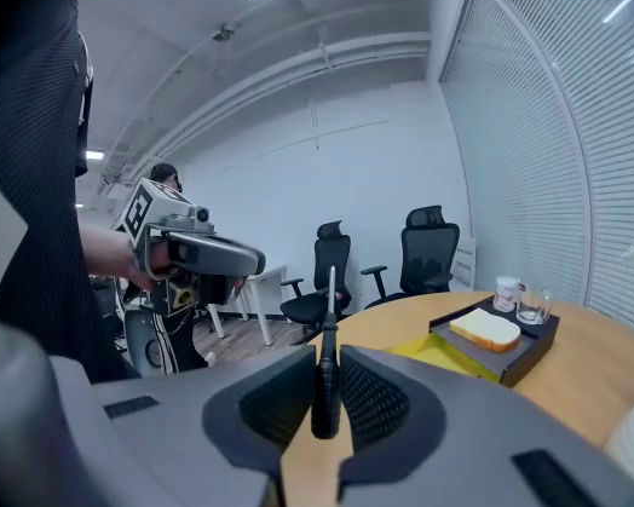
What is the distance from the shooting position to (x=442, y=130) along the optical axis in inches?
54.84

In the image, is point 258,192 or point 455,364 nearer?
point 455,364

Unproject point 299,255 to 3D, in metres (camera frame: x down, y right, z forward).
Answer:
(0.028, -0.207, 2.142)

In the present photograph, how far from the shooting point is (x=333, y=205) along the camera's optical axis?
75.97 inches

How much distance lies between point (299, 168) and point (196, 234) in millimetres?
2037

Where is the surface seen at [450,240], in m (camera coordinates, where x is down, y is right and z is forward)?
(-0.101, 0.959, 1.117)

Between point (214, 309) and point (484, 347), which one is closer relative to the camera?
point (484, 347)

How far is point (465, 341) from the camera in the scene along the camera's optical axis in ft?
0.917

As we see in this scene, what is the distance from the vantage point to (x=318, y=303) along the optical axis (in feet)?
5.203

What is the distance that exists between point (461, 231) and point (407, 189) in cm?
67.0

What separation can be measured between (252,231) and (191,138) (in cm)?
172.4

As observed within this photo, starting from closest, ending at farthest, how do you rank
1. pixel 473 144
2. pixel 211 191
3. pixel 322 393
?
pixel 322 393 < pixel 473 144 < pixel 211 191

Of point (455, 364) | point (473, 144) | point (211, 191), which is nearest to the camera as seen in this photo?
point (455, 364)

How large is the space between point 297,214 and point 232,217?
3.255 ft

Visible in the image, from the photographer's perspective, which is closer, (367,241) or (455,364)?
(455,364)

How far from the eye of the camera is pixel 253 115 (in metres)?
2.144

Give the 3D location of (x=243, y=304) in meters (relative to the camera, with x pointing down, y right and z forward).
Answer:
(0.736, -1.077, 2.544)

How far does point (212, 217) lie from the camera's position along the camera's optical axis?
2.559 m

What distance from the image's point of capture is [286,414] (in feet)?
0.223

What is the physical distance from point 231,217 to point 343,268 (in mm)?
1755

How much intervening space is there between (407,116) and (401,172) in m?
0.640

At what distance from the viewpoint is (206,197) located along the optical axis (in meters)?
2.577

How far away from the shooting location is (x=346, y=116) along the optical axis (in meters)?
1.750
